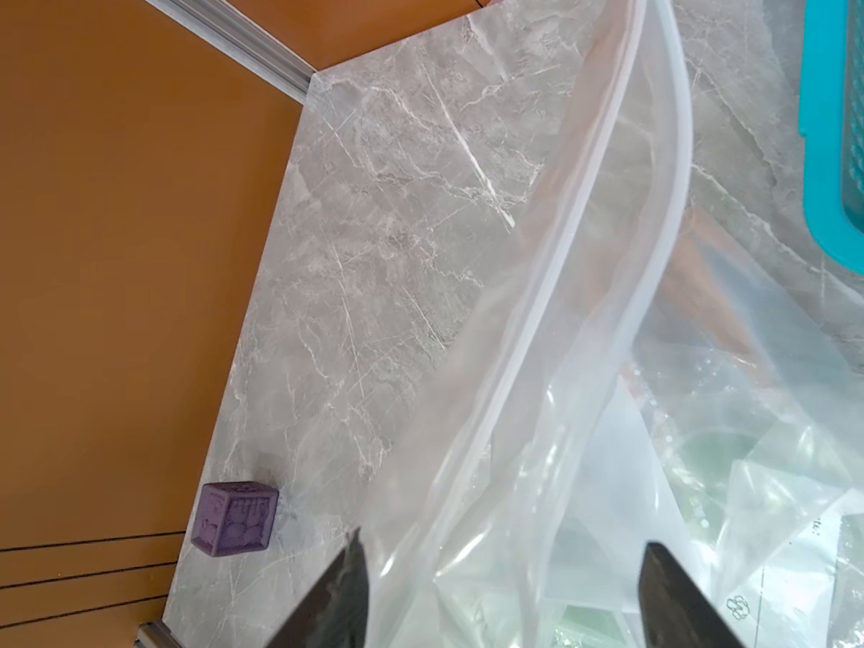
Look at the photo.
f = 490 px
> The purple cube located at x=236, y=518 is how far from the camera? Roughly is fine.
48cm
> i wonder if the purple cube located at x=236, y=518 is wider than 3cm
yes
